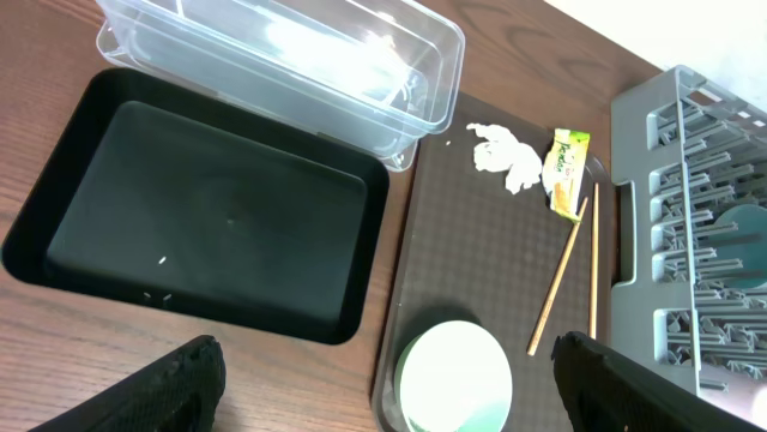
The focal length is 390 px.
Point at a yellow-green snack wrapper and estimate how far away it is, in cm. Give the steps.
Position in the image: (566, 157)
Endpoints: (558, 213), (569, 131)
Apparent size = √((569 - 558)² + (213 - 131)²) = 83 px
True size ≈ 11.5 cm
Distance = focal length · true size / apparent size = 390 · 11.5 / 83 = 54.0 cm
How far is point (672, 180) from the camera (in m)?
0.49
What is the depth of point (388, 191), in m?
0.40
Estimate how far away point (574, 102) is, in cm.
59.0
